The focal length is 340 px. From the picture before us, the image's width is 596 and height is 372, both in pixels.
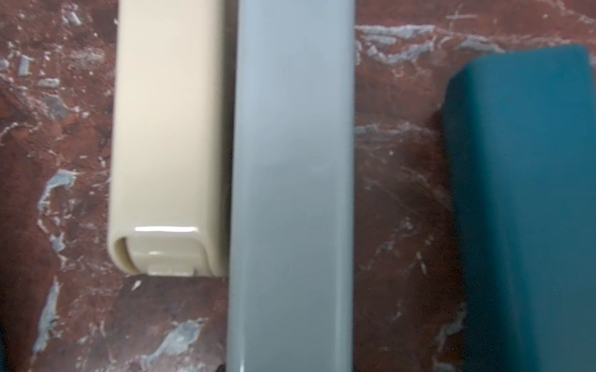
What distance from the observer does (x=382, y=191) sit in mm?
106

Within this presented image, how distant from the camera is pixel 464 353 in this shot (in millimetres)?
98

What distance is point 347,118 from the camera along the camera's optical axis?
74 mm

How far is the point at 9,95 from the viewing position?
11.6cm

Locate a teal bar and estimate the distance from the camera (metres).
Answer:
(540, 257), 0.071 metres

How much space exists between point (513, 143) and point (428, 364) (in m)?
0.062

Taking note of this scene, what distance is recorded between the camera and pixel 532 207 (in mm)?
73

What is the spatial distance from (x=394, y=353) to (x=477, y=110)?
66mm

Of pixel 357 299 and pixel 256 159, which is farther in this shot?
pixel 357 299

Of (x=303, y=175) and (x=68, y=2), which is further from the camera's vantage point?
(x=68, y=2)

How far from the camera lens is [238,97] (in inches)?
2.93

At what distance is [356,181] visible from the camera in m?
0.107

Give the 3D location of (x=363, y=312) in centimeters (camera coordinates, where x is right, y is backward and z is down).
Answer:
(1.9, -10.1, 3.5)

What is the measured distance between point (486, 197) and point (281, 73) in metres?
0.052

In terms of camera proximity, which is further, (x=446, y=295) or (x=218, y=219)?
(x=446, y=295)

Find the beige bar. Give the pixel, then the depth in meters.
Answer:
(169, 101), 0.079 meters

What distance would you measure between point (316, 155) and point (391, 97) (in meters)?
0.050

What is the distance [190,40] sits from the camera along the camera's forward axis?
0.080 metres

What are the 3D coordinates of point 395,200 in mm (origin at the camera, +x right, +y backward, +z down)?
(30, -106, 4)

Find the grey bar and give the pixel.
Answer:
(292, 154)
